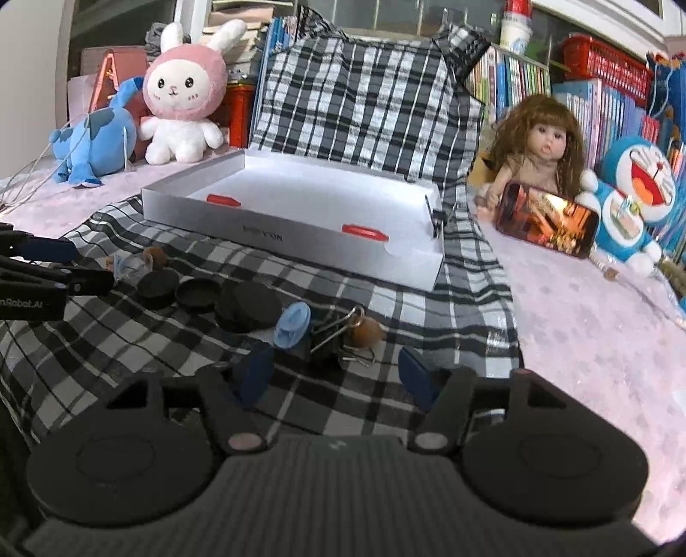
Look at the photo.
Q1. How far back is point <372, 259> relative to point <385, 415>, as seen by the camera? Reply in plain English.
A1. Around 3.8 inches, I think.

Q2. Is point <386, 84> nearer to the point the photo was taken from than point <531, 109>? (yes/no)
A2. no

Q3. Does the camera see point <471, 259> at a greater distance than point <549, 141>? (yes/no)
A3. no

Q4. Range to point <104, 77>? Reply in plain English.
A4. About 16.8 inches.

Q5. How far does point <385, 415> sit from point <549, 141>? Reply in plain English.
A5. I'd say 18.1 inches.

